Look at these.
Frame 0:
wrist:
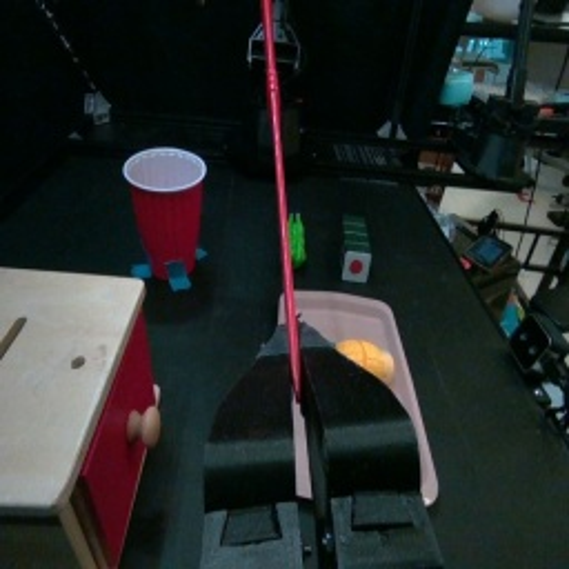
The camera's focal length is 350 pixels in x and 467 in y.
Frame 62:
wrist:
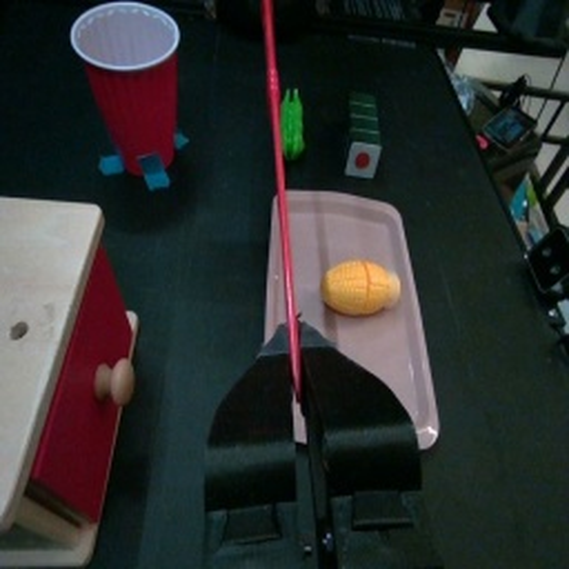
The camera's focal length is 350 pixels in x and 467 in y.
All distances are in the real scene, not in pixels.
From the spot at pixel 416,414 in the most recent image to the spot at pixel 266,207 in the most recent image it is 232 millimetres.
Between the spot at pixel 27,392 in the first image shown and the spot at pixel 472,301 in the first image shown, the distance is 531 millimetres.
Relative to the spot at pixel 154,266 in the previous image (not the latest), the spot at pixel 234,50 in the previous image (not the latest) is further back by 343 millimetres.
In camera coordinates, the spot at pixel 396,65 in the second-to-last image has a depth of 840 millimetres.
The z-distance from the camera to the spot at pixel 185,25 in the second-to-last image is 784 millimetres.
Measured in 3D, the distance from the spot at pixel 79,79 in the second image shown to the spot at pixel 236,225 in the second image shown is 309 millimetres.
